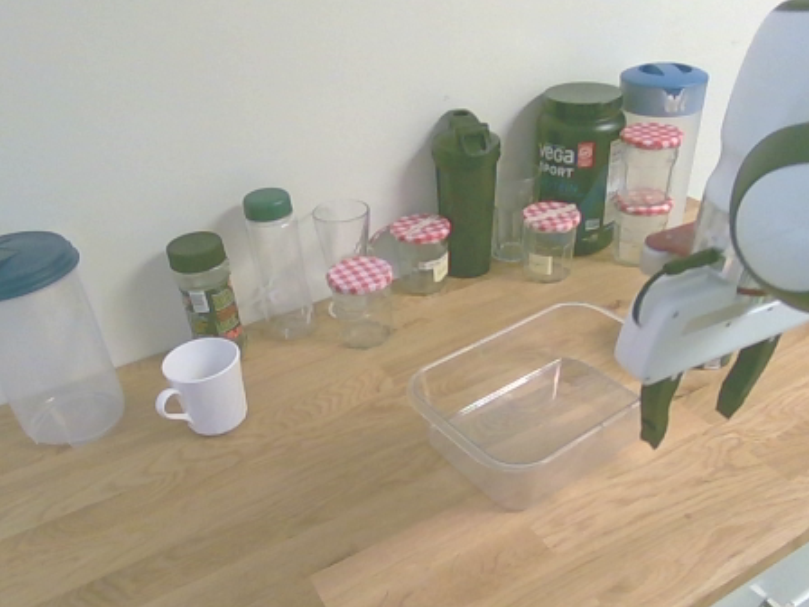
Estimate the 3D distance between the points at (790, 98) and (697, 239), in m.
0.116
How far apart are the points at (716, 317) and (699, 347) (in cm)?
2.6
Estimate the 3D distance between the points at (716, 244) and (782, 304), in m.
0.102
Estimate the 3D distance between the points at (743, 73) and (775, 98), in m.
0.034
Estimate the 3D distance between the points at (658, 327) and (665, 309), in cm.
1.4
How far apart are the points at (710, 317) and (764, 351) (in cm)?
10.9
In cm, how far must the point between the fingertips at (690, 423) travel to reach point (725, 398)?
4.2
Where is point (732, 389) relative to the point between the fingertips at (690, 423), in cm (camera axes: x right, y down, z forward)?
3.6, -3.1, -0.2
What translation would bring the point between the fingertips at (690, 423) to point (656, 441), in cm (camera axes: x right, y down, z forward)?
-3.9, 1.4, -2.4
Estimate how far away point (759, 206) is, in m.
0.365
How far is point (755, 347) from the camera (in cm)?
59.5
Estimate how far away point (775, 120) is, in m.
0.429
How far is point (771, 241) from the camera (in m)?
0.363
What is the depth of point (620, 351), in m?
0.535
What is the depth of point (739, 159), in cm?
45.9
